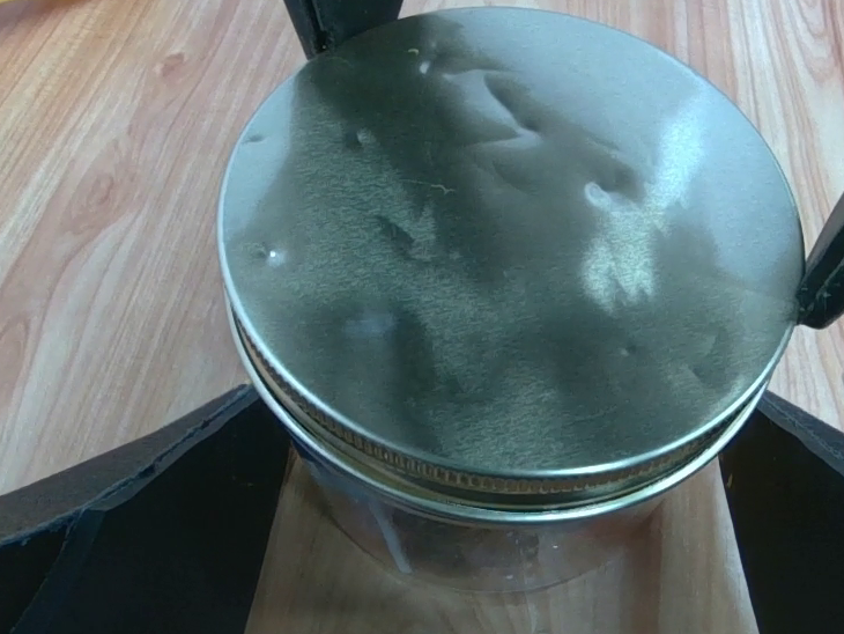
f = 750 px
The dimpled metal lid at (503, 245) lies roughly 0.058 meters from the fingertips.
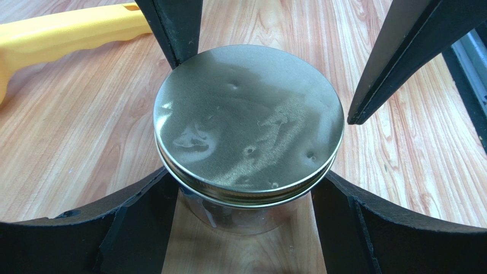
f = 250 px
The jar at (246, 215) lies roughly 0.044 meters from the fingertips.
